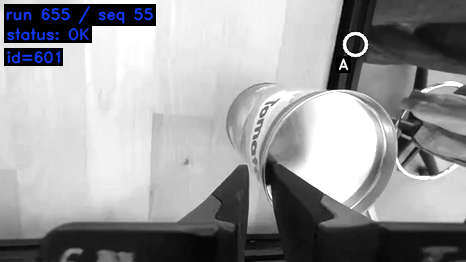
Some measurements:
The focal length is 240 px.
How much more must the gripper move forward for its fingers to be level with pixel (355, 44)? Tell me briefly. Looks like 102mm.
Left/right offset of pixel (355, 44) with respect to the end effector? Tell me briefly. From here, 85mm right.
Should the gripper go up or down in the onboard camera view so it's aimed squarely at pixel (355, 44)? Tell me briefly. Up, as the camera sees it.
